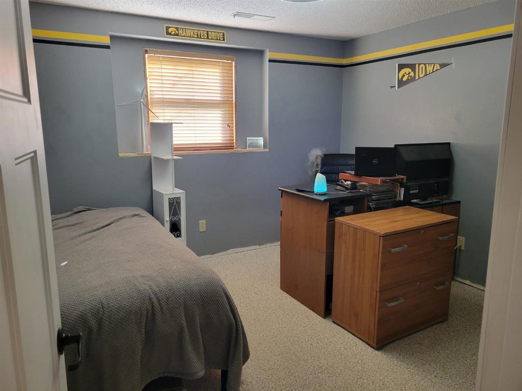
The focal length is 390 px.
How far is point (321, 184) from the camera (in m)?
2.911
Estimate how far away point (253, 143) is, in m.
4.292
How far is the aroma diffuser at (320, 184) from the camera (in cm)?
296.1
